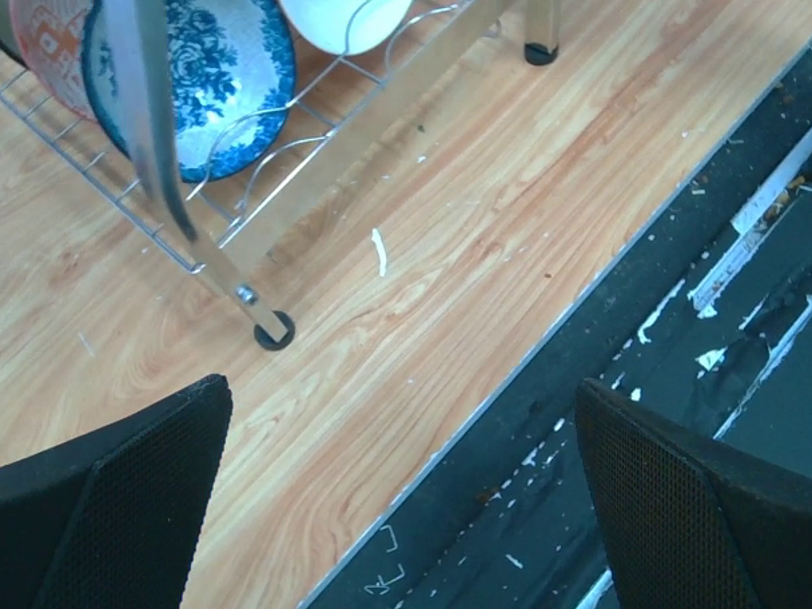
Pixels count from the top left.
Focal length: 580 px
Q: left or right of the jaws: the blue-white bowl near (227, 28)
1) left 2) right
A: 1
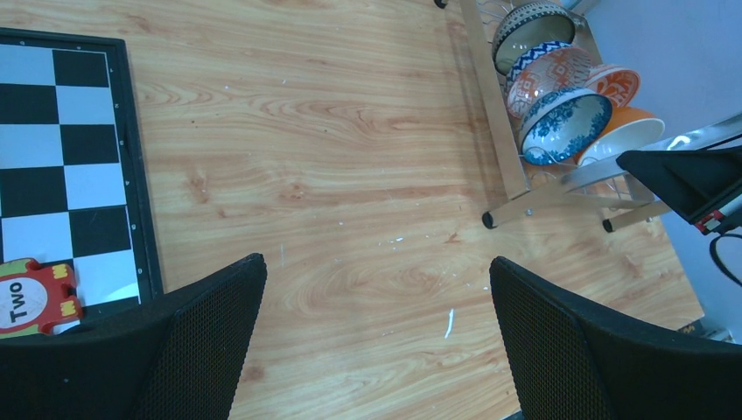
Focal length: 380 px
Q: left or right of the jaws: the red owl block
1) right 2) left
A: 2
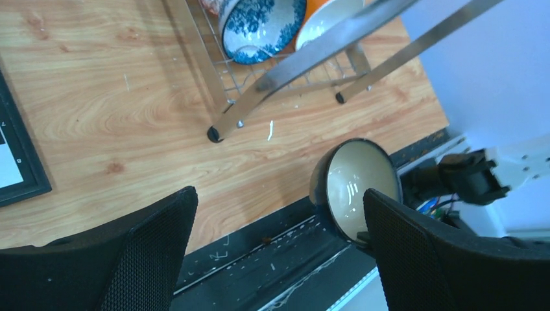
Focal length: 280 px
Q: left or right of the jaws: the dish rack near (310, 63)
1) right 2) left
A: 1
